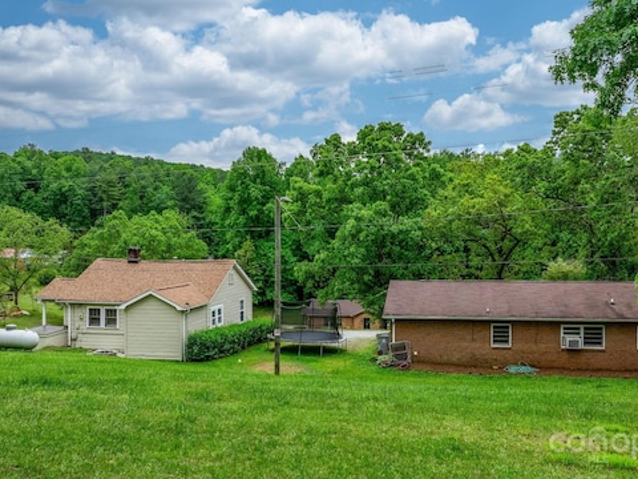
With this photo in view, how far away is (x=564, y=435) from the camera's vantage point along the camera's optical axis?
28.2ft

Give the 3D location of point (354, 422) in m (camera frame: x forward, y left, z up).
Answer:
(9.24, -0.58, -2.97)

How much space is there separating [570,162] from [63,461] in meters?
27.9

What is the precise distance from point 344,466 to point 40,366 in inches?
434

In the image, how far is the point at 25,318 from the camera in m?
42.2

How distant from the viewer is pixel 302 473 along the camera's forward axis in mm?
6820

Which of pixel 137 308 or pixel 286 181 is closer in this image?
pixel 137 308

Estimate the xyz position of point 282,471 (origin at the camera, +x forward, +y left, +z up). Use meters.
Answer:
(6.86, 0.43, -2.77)

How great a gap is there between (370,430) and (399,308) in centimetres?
1528

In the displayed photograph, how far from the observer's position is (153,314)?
26.5 metres

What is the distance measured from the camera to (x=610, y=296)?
2244cm

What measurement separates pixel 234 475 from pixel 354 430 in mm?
2479

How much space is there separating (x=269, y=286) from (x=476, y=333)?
28.2 meters

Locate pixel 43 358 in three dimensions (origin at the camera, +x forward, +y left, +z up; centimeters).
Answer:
(1772, 824, -357)

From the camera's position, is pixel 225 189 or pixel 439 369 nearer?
pixel 439 369

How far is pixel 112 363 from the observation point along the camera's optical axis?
1748 centimetres

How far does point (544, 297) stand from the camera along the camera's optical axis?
23.1 m

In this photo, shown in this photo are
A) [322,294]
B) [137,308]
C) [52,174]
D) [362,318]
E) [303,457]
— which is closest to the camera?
[303,457]

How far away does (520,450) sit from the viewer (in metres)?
7.78

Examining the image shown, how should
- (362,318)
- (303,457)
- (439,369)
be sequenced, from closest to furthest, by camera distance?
1. (303,457)
2. (439,369)
3. (362,318)

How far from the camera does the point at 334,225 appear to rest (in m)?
35.5

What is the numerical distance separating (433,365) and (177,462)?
17.5 meters

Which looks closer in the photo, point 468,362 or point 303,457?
point 303,457
